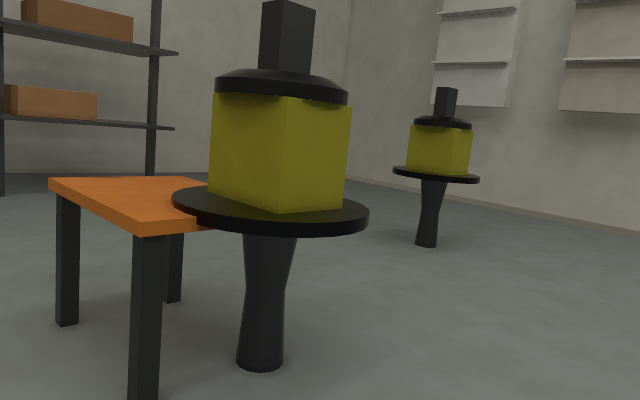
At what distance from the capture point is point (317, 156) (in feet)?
4.286

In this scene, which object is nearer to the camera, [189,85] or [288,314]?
[288,314]

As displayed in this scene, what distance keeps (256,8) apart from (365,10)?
196.2cm

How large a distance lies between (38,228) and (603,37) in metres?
5.313

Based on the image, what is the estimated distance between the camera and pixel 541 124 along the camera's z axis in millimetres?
5623

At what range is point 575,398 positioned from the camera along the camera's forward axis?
1.501 meters

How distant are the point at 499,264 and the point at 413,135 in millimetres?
1042

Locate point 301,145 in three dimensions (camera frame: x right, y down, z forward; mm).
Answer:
(-50, -147, 1255)

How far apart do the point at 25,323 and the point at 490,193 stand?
5574 millimetres

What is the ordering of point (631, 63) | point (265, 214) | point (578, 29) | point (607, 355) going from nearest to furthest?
point (265, 214), point (607, 355), point (631, 63), point (578, 29)

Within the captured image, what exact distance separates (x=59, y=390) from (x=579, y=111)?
5328mm

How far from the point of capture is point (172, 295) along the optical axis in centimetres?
191.5

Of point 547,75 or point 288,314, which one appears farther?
point 547,75

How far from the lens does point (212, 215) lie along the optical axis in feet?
3.875

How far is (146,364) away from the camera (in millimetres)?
1206

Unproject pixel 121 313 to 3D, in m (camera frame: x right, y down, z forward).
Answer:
(-0.761, 0.435, 1.780)

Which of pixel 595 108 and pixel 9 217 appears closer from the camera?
pixel 9 217

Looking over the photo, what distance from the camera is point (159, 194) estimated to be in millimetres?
1467

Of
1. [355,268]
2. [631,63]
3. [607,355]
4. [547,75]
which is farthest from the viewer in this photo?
[547,75]

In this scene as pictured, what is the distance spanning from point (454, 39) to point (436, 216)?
3.478 m

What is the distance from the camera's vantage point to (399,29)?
6.969 m

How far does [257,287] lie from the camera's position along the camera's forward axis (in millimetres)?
1432

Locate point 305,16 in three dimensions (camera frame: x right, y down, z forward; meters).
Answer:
(-0.042, -0.533, 1.347)
